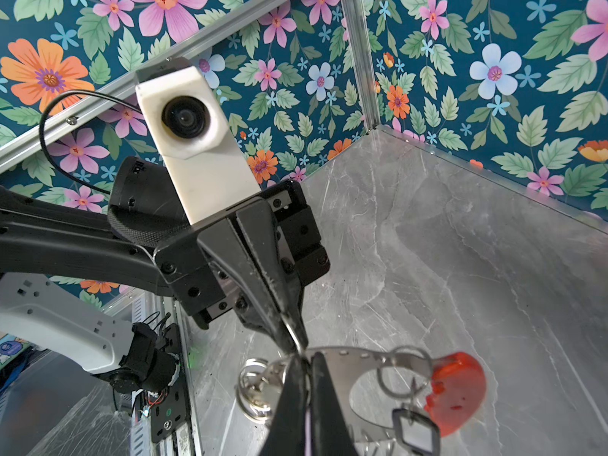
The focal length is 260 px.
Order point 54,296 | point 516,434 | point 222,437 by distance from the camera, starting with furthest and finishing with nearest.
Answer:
point 222,437 → point 54,296 → point 516,434

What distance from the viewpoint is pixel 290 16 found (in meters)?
0.581

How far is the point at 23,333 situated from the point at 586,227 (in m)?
0.802

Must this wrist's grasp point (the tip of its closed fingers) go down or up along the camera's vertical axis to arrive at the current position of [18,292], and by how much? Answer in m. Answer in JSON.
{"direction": "down", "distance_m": 0.022}

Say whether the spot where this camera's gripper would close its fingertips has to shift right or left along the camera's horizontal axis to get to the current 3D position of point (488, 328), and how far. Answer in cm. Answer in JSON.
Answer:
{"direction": "right", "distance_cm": 27.1}

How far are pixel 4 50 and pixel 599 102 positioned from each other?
0.916m

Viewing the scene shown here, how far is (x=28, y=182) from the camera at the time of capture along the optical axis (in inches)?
20.42

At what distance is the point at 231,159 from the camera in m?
0.154

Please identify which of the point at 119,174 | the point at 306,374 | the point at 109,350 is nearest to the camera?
the point at 306,374

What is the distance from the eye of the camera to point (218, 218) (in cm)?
15.0

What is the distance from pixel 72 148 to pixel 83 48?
18.0 centimetres

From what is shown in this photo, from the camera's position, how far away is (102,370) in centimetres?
39.2

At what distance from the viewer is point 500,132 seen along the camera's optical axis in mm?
491

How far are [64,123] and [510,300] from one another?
817 mm

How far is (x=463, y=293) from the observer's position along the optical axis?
418 millimetres

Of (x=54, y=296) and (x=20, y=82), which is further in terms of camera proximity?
(x=20, y=82)

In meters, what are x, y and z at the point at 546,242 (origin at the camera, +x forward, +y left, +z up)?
(0.417, -0.399, -0.022)

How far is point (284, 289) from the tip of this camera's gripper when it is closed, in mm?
28

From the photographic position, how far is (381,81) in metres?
0.699

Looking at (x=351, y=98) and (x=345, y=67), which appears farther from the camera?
(x=351, y=98)

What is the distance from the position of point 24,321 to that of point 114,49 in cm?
45.2

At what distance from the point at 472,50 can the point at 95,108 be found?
707 mm

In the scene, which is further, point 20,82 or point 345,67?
point 345,67

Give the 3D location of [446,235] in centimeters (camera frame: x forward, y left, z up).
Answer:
(48.9, -27.4, -1.2)

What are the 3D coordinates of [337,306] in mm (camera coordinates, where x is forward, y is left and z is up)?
(483, -64, -138)

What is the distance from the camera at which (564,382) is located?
317 millimetres

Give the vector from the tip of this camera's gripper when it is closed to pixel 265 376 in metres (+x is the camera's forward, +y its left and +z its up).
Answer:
(0.002, 0.014, -0.005)
